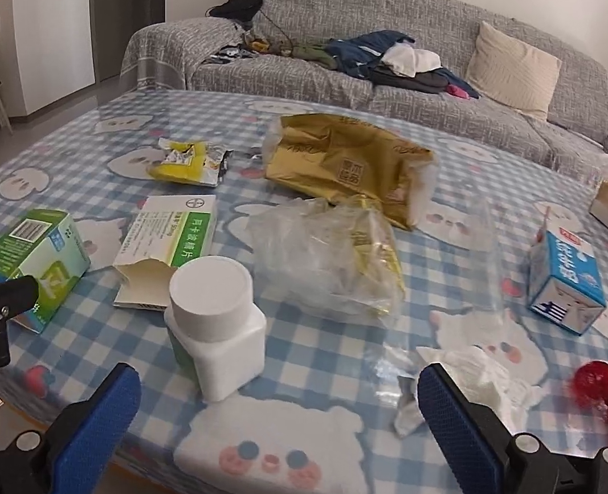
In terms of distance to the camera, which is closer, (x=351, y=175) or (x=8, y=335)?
(x=8, y=335)

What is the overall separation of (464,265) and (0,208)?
48.7 centimetres

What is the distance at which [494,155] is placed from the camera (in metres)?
0.55

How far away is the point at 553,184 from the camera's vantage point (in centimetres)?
50.9

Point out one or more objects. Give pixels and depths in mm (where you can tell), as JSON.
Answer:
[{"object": "white tissue", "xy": [484, 379], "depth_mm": 171}, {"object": "red mesh", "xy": [606, 403]}, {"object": "gold bag", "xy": [348, 163], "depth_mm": 336}, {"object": "yellow wrapper", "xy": [188, 163], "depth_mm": 331}, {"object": "white pill bottle", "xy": [217, 326], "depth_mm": 139}, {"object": "crumpled clear plastic bag", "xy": [329, 254]}]

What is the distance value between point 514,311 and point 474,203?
17.4 centimetres

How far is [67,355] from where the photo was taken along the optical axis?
0.17m

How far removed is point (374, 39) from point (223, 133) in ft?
3.52

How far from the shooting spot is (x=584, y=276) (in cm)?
23.4

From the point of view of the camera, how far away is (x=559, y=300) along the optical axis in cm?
23.3

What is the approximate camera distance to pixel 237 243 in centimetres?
27.7

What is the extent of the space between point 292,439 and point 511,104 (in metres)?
1.62

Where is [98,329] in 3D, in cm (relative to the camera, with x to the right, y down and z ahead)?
(-13.3, 5.2, 19.5)

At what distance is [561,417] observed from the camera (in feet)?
0.57

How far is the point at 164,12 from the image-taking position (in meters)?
1.68

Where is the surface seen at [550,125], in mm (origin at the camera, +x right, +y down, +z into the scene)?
(1110, -563, 1229)

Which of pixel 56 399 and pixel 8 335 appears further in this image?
pixel 8 335

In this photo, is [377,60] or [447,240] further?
[377,60]
